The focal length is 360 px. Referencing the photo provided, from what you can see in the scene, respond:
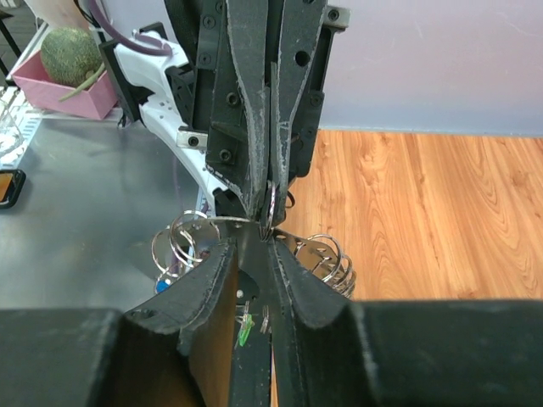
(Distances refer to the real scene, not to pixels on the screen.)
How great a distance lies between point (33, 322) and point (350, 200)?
24.05 inches

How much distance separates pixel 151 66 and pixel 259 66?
0.973ft

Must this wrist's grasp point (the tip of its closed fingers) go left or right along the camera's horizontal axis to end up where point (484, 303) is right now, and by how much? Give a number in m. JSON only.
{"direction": "right", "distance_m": 0.033}

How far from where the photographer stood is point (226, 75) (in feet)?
0.607

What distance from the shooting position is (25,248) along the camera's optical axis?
55.0cm

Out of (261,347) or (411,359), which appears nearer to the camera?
(411,359)

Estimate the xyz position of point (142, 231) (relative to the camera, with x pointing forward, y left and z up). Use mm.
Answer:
(574, 208, -45)

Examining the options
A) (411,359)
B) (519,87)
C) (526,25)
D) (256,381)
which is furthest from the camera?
(519,87)

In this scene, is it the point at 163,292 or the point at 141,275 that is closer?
the point at 163,292

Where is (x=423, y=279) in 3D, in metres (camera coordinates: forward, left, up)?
(0.552, -0.226, -0.113)

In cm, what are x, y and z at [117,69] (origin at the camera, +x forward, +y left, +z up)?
(48.0, 20.8, 18.1)

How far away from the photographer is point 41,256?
1.785ft

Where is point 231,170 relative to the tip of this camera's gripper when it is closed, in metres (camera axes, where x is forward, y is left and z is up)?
(0.043, 0.009, 0.035)

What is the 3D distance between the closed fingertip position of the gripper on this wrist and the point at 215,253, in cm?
3.1

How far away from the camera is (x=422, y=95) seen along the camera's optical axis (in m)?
0.696

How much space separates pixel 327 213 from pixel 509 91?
0.419 metres

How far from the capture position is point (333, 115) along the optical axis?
2.433 ft

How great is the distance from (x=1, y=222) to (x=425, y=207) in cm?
70.3

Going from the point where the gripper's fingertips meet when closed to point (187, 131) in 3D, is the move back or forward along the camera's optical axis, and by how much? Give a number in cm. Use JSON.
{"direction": "forward", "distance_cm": 5.9}

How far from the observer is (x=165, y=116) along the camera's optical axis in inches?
19.52

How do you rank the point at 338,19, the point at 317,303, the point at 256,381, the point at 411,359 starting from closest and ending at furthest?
the point at 411,359, the point at 317,303, the point at 338,19, the point at 256,381

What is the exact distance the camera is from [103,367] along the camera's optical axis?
32 mm

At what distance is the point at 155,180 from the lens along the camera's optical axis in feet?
2.070

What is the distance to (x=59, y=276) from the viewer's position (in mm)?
527

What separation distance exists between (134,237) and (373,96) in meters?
0.504

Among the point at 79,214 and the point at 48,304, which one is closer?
the point at 48,304

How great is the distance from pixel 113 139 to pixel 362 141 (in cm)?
47.5
